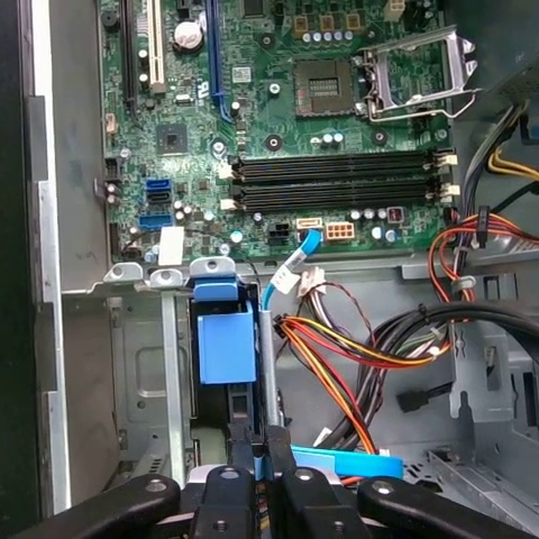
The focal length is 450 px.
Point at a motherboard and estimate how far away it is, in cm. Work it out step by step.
Location: (243, 139)
Edge pixels: (105, 131), (447, 123)
Size in the image = √((447 - 105)² + (131 - 123)²) = 342 px
True size ≈ 24.6 cm
Distance = focal length · true size / size in the image = 450 · 24.6 / 342 = 32.4 cm
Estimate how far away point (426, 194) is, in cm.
31.2
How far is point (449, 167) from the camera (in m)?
0.302
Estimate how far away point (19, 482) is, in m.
0.153
